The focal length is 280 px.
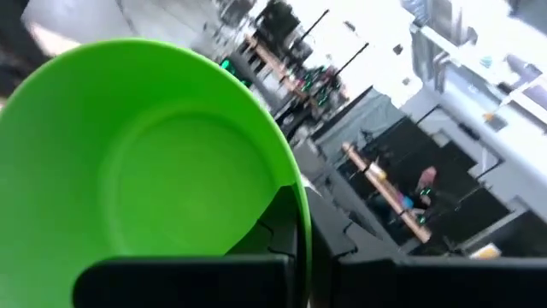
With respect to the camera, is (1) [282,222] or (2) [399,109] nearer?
(1) [282,222]

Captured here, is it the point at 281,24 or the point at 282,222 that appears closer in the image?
the point at 282,222

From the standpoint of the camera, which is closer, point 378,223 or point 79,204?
point 79,204

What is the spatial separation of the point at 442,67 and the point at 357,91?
3.672 feet

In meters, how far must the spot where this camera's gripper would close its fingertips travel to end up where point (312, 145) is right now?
3.74

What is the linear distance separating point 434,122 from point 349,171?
1.43m

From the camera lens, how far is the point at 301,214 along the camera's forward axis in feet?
0.27

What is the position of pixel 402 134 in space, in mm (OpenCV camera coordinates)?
(1676, -252, 3583)

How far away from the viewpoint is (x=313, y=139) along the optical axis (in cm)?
380.9

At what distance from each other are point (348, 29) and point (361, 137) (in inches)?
56.95

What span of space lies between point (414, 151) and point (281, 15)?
8.250 feet

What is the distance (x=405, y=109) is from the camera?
3.65m

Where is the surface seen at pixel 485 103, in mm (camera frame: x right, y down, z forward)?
(2663, -637, 3434)

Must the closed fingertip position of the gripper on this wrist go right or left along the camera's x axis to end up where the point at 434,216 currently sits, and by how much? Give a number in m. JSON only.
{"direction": "right", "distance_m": 1.848}

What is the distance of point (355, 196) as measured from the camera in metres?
2.98

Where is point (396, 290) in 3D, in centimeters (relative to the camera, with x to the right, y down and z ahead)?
(1.7, 1.9, 3.8)

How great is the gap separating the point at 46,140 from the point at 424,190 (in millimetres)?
3696

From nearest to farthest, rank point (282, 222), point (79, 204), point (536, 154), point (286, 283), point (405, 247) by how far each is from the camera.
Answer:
point (286, 283) < point (282, 222) < point (79, 204) < point (405, 247) < point (536, 154)

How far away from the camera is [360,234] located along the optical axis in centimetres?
6.8

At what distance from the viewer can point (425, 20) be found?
3.58 m

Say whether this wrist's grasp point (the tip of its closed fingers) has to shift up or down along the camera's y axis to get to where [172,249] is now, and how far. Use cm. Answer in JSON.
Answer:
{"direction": "down", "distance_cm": 3.1}

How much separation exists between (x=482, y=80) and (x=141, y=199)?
14.242ft

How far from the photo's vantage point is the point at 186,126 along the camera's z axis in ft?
0.47

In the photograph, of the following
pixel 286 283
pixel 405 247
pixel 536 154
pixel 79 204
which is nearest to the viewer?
pixel 286 283

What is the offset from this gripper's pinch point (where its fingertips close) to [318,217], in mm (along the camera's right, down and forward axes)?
(2, -1, -31)

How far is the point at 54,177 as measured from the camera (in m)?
0.12

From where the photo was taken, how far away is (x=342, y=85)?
3.76 m
